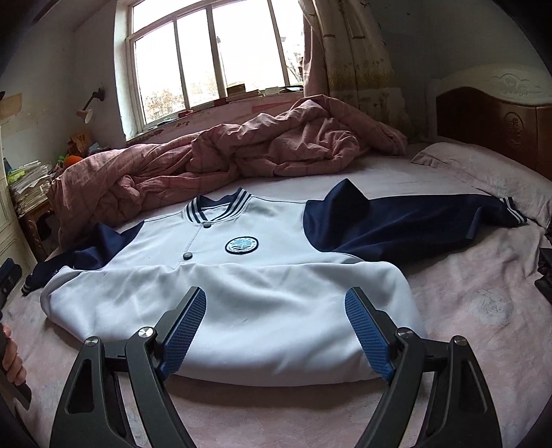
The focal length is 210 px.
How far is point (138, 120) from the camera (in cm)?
128.7
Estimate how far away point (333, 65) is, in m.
0.840
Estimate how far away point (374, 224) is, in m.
0.359
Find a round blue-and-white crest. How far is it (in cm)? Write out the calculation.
Pixel: (242, 244)
Edge pixels: (225, 245), (258, 245)
Span in pixels = 258 - 225 = 33 px
Physical span ≈ 6.0 cm
Distance from the camera = focal length * physical span / span in pixels = 210 * 6.0 / 33 = 38.2 cm
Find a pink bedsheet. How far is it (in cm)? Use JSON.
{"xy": [323, 132], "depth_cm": 70.4}
